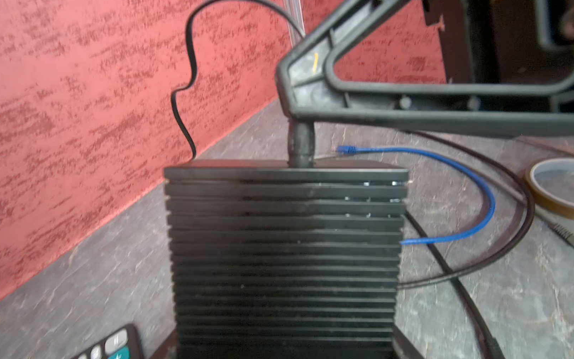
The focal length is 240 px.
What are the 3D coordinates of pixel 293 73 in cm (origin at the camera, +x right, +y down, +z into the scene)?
(0.2, -2.7, 6.7)

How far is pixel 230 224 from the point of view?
6.7cm

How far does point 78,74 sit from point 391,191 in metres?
0.527

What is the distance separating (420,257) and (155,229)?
40.7 cm

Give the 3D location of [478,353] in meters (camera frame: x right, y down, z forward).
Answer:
(0.164, 0.139, 0.204)

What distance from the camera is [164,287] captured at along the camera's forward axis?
32.3cm

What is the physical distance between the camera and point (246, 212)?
68 mm

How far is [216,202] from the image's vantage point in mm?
66

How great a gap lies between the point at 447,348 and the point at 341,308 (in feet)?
0.706

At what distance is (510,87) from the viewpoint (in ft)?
0.197

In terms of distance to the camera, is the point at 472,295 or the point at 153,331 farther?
the point at 153,331

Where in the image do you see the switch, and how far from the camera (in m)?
(285, 251), 0.068 m

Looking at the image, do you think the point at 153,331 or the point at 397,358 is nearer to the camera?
the point at 397,358

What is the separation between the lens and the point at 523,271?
242 mm

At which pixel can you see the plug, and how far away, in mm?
[300, 147], 73 mm

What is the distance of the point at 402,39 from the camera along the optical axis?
576 millimetres

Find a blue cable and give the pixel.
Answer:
(491, 201)

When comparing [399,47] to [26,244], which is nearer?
[26,244]

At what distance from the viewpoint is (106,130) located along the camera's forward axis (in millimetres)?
446

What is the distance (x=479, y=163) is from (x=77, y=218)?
27.35 inches
